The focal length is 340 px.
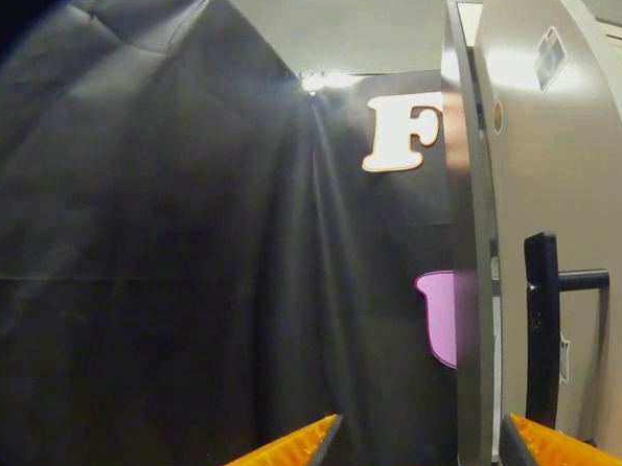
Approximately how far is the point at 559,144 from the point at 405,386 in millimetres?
864

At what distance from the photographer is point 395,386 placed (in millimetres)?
811

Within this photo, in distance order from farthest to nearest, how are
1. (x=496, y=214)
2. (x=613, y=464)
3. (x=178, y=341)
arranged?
(x=178, y=341)
(x=496, y=214)
(x=613, y=464)

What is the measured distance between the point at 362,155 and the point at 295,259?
40.1 centimetres

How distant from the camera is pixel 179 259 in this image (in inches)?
19.34

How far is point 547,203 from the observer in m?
0.16

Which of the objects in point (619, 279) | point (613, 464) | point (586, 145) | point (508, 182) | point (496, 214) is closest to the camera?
point (613, 464)

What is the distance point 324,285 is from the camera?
3.043ft

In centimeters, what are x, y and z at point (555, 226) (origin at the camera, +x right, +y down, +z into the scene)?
(13.2, -0.8, 14.7)

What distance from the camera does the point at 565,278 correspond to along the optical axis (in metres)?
0.10

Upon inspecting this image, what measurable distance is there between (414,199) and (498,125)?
0.61m

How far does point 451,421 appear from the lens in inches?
29.16

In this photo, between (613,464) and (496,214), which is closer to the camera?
(613,464)

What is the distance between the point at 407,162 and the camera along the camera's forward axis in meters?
0.88

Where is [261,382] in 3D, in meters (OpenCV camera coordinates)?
(-0.129, 0.358, 0.662)

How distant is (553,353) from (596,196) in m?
0.08

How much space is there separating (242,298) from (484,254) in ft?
1.66

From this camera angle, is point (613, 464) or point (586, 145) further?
point (586, 145)

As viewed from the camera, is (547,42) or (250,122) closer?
(547,42)

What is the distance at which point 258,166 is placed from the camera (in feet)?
2.56

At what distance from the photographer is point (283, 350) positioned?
788 millimetres

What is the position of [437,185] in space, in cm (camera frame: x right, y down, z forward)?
(33.2, -15.2, 84.5)

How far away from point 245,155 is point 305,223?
313mm
